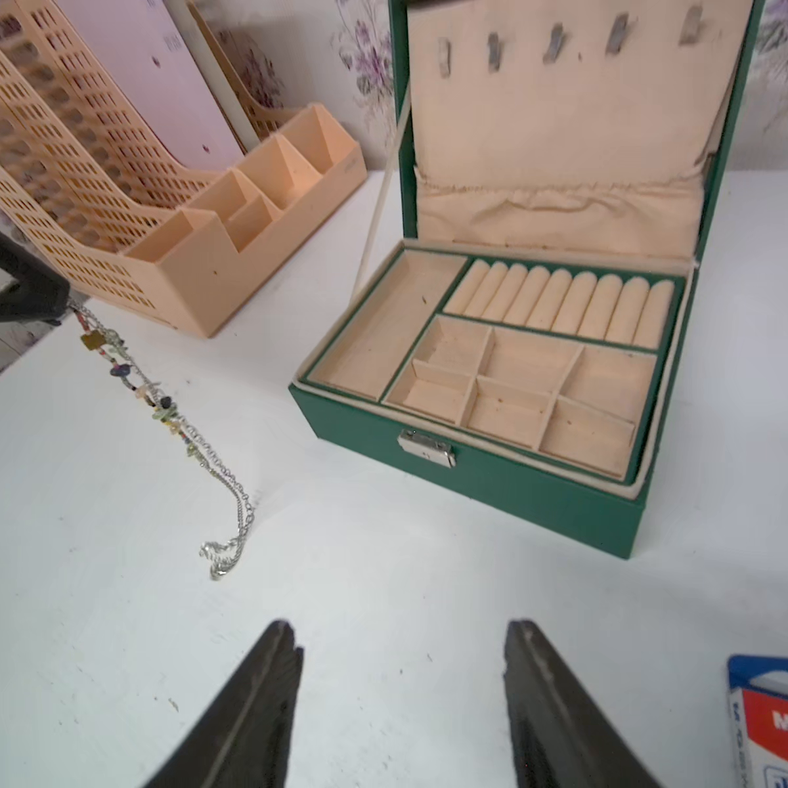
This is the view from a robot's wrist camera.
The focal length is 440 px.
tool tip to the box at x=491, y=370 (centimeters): 22
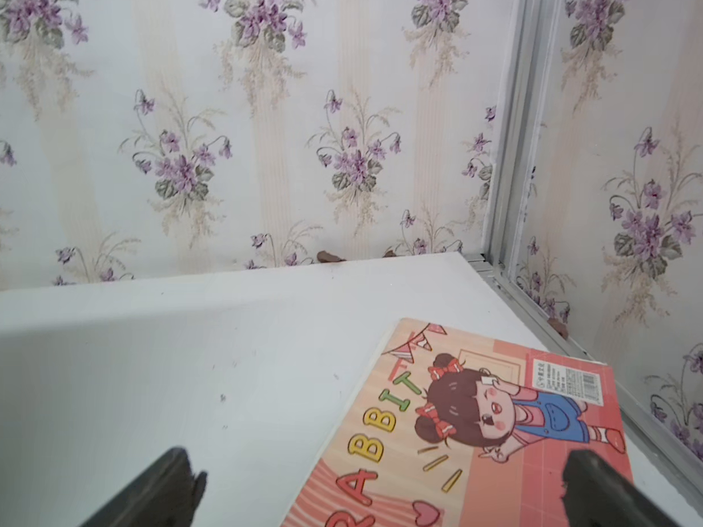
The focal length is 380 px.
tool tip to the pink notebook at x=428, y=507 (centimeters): 16
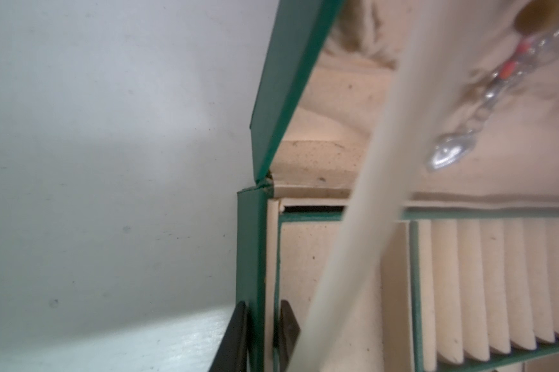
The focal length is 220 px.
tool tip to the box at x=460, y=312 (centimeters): 12
